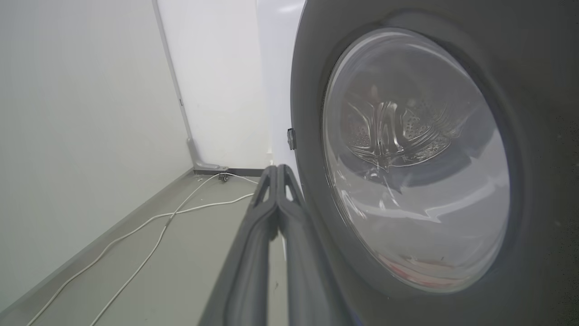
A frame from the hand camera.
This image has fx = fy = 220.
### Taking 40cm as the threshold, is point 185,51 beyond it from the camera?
yep

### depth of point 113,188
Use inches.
34.2

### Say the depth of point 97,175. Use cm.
81.2

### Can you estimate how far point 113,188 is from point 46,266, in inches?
12.4

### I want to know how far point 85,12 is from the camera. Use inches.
28.5

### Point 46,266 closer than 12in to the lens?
nope

